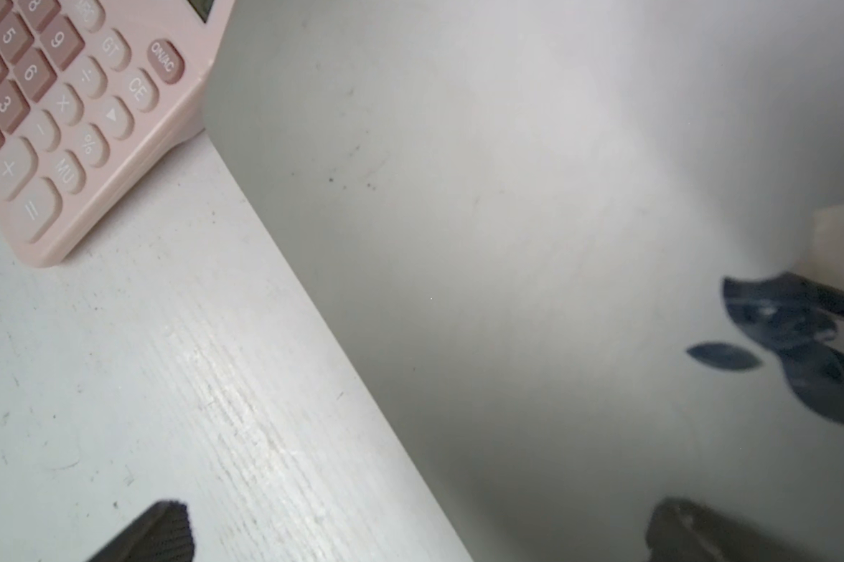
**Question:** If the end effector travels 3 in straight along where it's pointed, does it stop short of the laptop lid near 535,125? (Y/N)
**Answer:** N.

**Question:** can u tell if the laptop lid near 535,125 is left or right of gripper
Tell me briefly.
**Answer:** The laptop lid near 535,125 lies to the gripper's right.

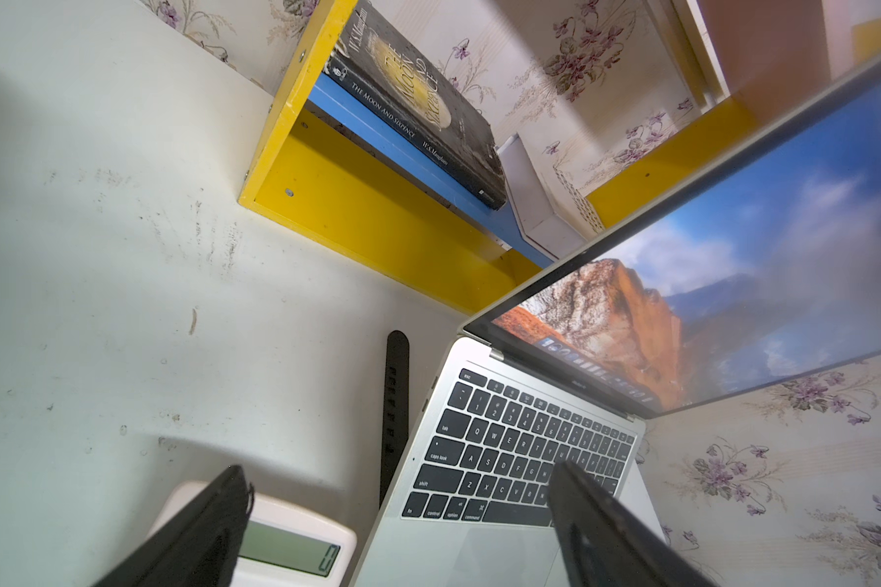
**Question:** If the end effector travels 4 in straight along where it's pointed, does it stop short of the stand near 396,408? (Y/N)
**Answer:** Y.

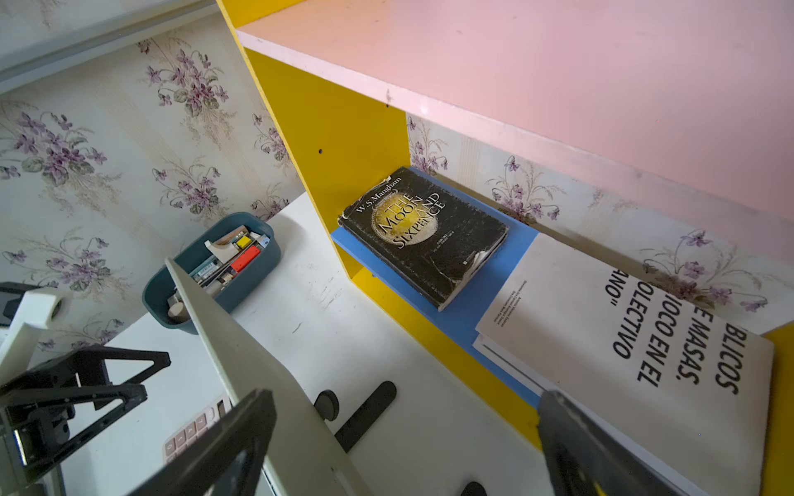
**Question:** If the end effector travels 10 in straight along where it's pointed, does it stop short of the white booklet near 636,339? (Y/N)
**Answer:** N.

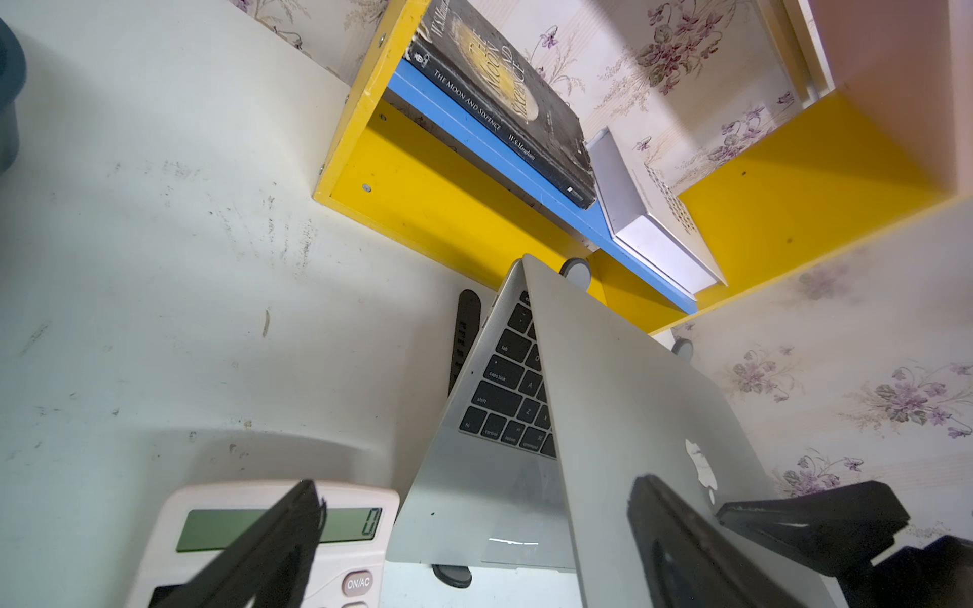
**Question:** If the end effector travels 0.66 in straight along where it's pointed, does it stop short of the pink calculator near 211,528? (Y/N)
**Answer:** Y.

